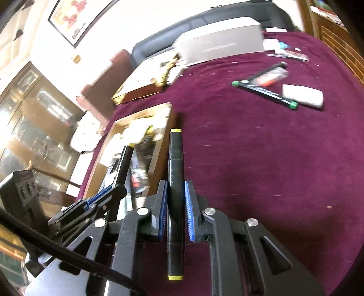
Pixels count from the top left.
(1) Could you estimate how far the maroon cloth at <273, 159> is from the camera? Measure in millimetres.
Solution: 169 mm
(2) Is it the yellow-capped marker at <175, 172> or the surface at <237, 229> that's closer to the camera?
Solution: the surface at <237, 229>
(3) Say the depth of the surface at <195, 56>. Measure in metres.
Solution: 0.396 m
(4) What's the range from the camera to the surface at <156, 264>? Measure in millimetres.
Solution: 169 mm
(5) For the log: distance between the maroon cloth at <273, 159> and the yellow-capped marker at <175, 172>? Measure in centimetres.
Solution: 15.2 cm
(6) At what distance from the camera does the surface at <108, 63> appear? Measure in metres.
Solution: 1.259 m
